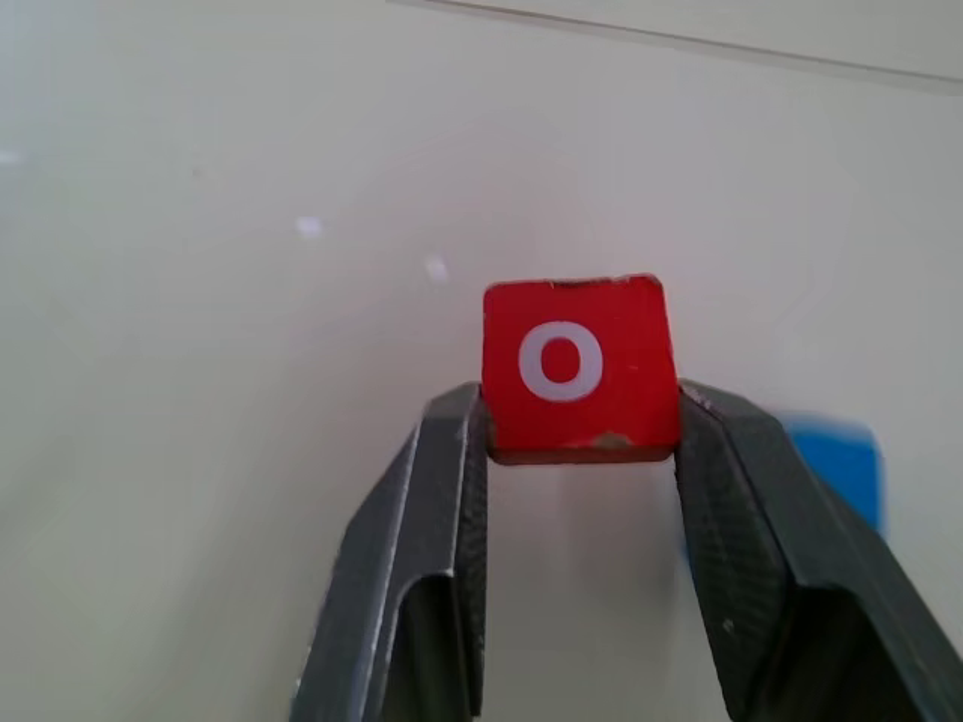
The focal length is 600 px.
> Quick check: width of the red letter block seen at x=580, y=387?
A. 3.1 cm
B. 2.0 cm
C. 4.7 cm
A
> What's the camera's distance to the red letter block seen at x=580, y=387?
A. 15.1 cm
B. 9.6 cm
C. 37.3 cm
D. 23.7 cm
B
